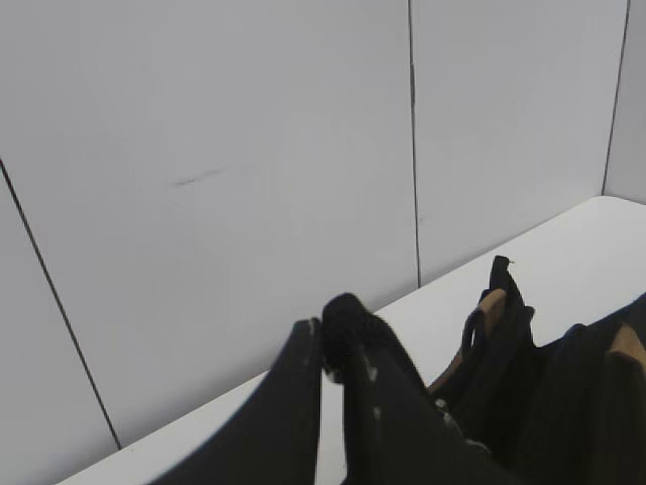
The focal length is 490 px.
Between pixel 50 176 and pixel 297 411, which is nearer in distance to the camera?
pixel 297 411

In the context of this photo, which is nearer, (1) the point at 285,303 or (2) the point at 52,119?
(2) the point at 52,119

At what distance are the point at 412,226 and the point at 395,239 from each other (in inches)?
1.09

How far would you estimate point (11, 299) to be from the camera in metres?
0.38

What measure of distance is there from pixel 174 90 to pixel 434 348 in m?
0.35

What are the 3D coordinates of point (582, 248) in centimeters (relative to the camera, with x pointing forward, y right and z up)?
(66.8, 34.3, -2.6)

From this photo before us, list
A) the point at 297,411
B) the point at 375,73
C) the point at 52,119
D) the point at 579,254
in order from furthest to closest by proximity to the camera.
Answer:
the point at 579,254
the point at 375,73
the point at 52,119
the point at 297,411

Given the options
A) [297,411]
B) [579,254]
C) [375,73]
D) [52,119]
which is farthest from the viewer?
[579,254]

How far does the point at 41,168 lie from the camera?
0.36m

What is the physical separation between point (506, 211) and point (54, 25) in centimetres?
56.2

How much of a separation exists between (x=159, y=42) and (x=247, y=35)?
0.07 meters

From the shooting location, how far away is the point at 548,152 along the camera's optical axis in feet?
2.26

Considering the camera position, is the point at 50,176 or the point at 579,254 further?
the point at 579,254

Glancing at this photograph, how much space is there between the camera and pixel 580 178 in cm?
75.5

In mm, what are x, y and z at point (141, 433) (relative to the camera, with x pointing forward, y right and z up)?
(473, -175, -194)

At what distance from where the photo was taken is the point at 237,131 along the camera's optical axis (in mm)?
431

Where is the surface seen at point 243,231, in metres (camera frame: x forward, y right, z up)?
(0.468, -0.078, -0.003)

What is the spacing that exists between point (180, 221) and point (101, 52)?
5.71 inches

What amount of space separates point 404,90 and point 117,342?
0.37 meters

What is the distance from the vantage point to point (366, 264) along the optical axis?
0.57 metres

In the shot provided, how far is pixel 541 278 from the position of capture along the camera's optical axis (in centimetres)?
61.1

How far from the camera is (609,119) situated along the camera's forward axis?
74.3 centimetres

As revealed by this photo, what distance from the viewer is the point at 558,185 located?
0.73m
